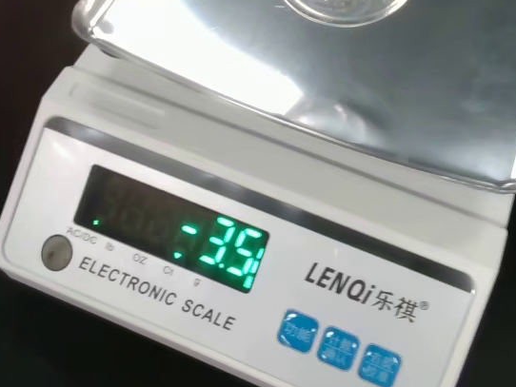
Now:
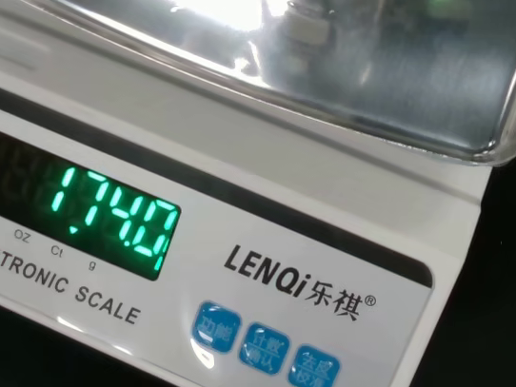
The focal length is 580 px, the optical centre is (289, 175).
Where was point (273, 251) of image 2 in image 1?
[345, 266]
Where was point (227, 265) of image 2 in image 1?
[306, 279]
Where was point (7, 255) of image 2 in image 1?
[125, 275]
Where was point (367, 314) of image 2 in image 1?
[422, 316]
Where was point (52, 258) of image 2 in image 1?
[164, 276]
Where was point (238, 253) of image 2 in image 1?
[316, 269]
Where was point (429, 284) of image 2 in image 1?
[471, 290]
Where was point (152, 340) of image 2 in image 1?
[245, 344]
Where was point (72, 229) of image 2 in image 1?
[177, 254]
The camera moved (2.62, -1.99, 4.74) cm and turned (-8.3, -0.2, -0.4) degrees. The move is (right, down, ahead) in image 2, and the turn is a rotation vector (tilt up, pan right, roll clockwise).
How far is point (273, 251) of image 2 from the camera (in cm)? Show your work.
In image 1: (345, 266)
Lens distortion: small
Without the rotation = (345, 266) rotated by (8.3, 0.2, 0.4) degrees = (346, 182)
Shift in x = 346 - 273 = 73 px
Pixels from centre = 346 - 289 = 57 px
Depth = (focal length * move right - pixels from centre * move ahead) / shift = (580 * 2.62 - 57 * 4.74) / 73 = (1519.6 - 270.18) / 73 = 1249.42 / 73 = 17.1 cm
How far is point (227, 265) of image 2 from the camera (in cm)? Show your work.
In image 1: (306, 279)
Lens distortion: small
Without the rotation = (306, 279) rotated by (8.3, 0.2, 0.4) degrees = (307, 194)
Shift in x = 307 - 227 = 80 px
Pixels from centre = 307 - 289 = 18 px
Depth = (focal length * move right - pixels from centre * move ahead) / shift = (580 * 2.62 - 18 * 4.74) / 80 = (1519.6 - 85.32) / 80 = 1434.28 / 80 = 17.9 cm
